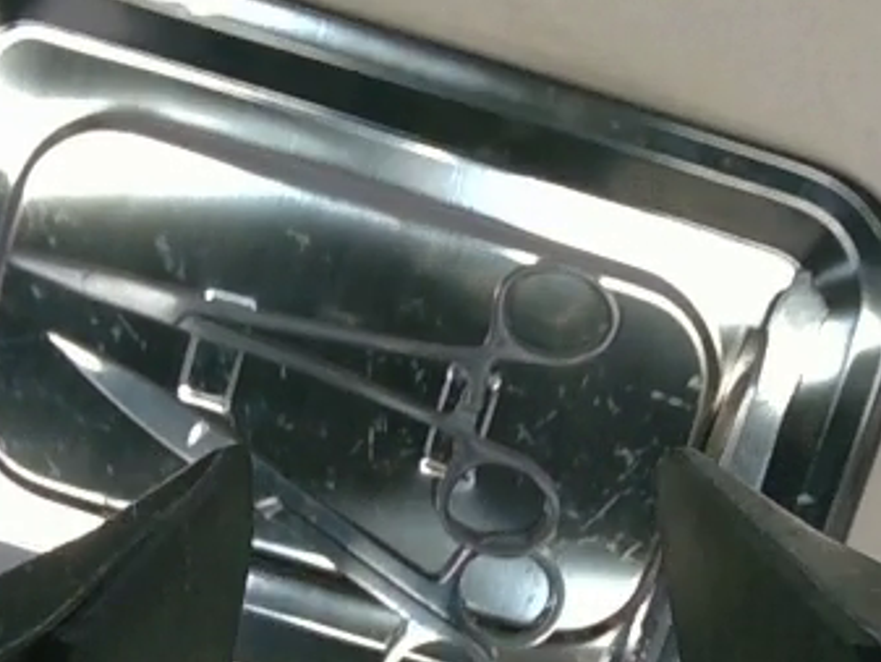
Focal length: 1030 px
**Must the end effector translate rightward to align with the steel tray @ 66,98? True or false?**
false

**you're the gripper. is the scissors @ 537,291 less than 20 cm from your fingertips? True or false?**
true

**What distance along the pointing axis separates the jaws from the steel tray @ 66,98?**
Around 0.112 m to go.

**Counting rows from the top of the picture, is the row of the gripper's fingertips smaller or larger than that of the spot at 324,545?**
The row number is smaller for the gripper's fingertips.

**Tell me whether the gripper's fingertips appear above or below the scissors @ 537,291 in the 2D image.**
The gripper's fingertips appear below the scissors @ 537,291 in the 2D image.

